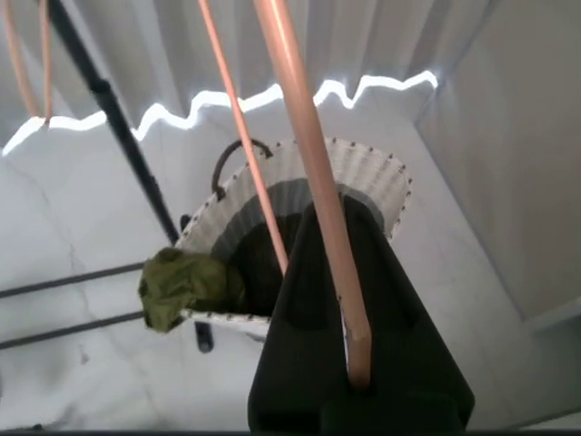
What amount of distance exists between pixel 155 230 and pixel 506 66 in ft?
3.694

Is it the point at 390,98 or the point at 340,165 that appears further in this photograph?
the point at 390,98

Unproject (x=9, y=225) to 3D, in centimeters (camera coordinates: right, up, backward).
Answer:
(-85.8, -2.4, -120.3)

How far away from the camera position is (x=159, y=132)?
138.2cm

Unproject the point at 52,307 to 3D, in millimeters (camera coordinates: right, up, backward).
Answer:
(-665, -249, -1102)

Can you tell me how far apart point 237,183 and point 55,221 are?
0.762 meters

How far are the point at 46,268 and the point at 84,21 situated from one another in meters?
0.698

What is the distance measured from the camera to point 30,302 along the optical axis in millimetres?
1107

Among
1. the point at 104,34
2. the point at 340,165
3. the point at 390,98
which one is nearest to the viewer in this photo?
the point at 340,165

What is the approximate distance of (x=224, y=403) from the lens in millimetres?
1016

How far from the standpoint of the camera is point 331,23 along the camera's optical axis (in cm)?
121.1

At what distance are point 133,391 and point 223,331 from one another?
10.58 inches

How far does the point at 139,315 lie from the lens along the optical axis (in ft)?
3.597

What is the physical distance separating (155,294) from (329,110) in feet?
3.423

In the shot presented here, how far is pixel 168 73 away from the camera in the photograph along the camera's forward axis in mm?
1226

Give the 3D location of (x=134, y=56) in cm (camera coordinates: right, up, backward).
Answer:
(-46.6, 48.5, -117.8)

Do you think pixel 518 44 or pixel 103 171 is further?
pixel 103 171

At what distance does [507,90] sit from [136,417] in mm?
1317

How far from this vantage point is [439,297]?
1160 mm

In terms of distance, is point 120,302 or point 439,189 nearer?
point 120,302

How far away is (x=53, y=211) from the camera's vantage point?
4.038 feet

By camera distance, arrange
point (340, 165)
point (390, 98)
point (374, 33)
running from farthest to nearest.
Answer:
point (390, 98)
point (374, 33)
point (340, 165)

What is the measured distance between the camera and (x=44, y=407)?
3.259 feet
